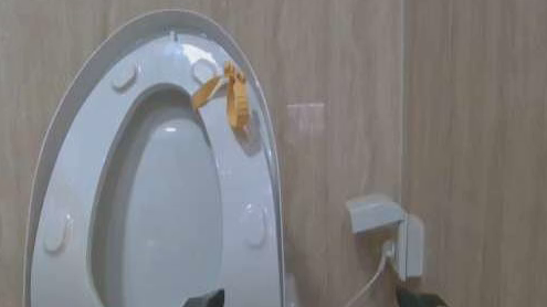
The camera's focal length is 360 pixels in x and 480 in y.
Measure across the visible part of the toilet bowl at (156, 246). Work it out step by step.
True size ≈ 39.5 cm
Edges: (30, 215), (287, 279)
Size in pixels = √((287 - 30)² + (279 - 215)²) = 265 px
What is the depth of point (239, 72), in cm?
55.6
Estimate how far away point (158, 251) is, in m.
0.597
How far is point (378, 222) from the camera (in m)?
0.764
